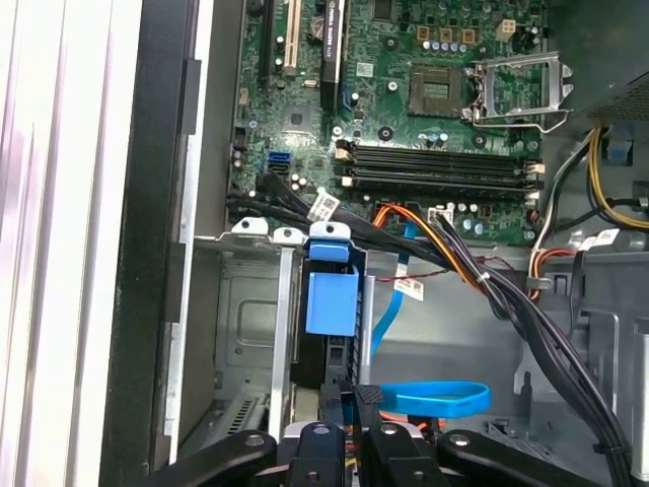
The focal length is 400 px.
**Kindly provide the distance between the spot at (x=318, y=18) and the spot at (x=329, y=142). [m] Leave out the unit.**
0.100

**How far does the spot at (x=593, y=92) sit from the spot at (x=550, y=296)? [m] Leave out the unit.**
0.143

**depth of the spot at (x=310, y=307)
[m] Leave out the unit.**
0.170

**Estimate depth: the spot at (x=550, y=296). [m] Leave out the unit.**
0.281

**How much distance separates the camera from the spot at (x=529, y=91)? [m] Leave out the unit.**
0.322

**Looking at this photo, what's the depth of the spot at (x=593, y=92)? [m] Leave out the unit.**
0.272

**How far is the spot at (x=310, y=307) from the spot at (x=277, y=144)? [m] Leave out the unit.**
0.184

**Range to the spot at (x=318, y=18)? [m] Leave out the unit.**
0.318

